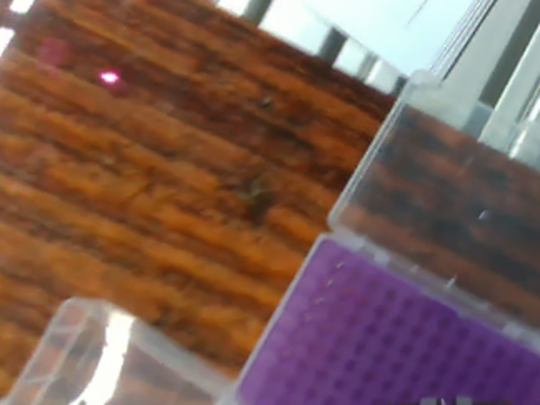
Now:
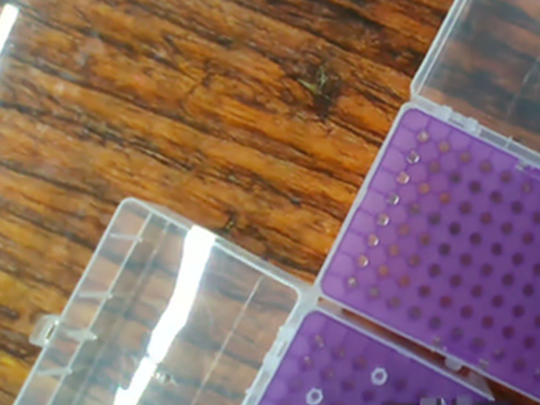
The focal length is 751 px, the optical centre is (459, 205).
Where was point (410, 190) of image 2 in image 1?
[322, 312]
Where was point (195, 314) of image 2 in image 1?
[128, 399]
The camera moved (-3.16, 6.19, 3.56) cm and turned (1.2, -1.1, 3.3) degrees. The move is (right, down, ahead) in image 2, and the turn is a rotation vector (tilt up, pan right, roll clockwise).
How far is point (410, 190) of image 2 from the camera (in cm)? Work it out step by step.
Same point in image 1: (322, 312)
Lens distortion: small
Without the rotation = (322, 312) rotated by (-1.2, 1.1, -3.3) degrees = (343, 335)
Shift in y = 335 - 190 = 145 px
Pixels from centre = 335 - 205 = 130 px
Depth = (focal length · move down - pixels from centre · move ahead) / shift = (751 · 6.19 - 130 · 3.56) / 145 = (4648.69 - 462.8) / 145 = 4185.89 / 145 = 28.9 cm
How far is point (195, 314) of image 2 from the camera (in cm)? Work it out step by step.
Same point in image 1: (128, 399)
Lens distortion: small
Without the rotation = (128, 399) rotated by (-1.2, 1.1, -3.3) degrees = (155, 433)
Shift in y = 433 - 314 = 119 px
Pixels from centre = 433 - 205 = 228 px
Depth = (focal length · move down - pixels from centre · move ahead) / shift = (751 · 6.19 - 228 · 3.56) / 119 = (4648.69 - 811.68) / 119 = 3837.01 / 119 = 32.2 cm
